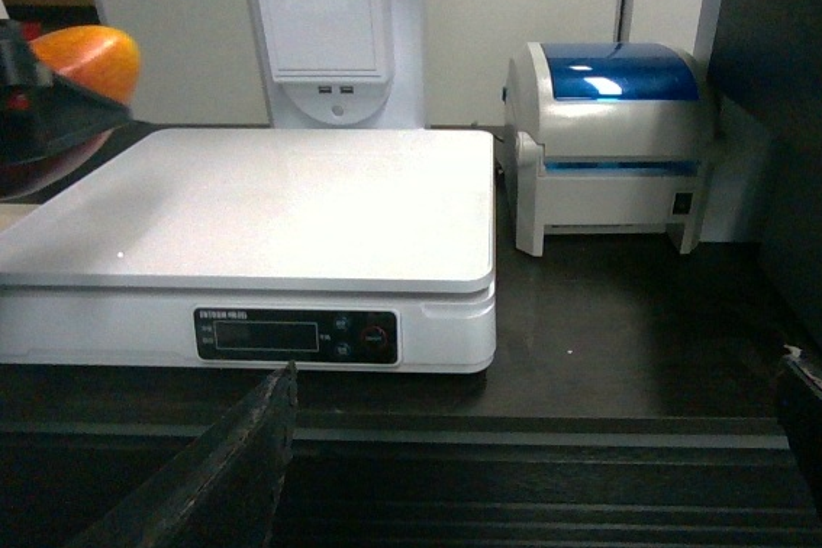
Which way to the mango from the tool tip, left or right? Left
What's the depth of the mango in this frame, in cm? 31.6cm
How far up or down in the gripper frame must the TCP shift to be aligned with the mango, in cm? 0.3cm up
